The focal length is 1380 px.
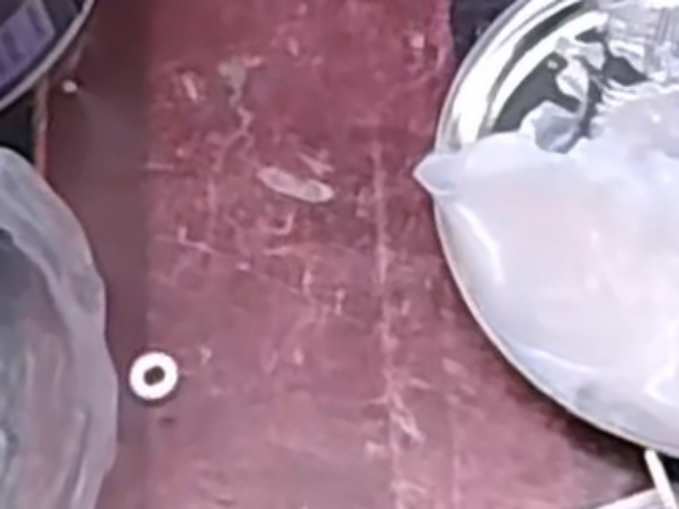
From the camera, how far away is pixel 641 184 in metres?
0.296

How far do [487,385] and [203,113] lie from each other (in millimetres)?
96

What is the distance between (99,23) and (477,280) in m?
0.120

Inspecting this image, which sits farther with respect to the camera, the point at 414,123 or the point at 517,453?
the point at 414,123

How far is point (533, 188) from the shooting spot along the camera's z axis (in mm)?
298

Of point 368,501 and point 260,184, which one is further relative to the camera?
point 260,184

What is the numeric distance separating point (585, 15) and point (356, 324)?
9.9 cm

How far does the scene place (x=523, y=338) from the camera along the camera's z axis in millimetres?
299

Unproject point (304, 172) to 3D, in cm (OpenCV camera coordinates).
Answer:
(-0.8, -2.0, 33.1)

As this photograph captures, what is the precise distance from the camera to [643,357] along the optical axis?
0.291 m

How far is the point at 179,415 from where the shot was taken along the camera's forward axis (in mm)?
309

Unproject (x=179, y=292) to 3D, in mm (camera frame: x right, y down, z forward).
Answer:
(-36, 9, 321)

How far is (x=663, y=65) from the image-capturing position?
337mm

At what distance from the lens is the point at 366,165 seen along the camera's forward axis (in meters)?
0.331

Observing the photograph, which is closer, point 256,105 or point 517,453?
point 517,453

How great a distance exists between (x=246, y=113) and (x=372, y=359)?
7.0cm

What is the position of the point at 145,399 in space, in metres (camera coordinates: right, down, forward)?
(-0.042, 0.031, 0.309)

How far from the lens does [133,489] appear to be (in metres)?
0.307

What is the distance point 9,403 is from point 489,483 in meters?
0.105

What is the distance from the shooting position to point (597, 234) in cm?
29.4

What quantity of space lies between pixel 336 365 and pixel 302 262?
26 mm
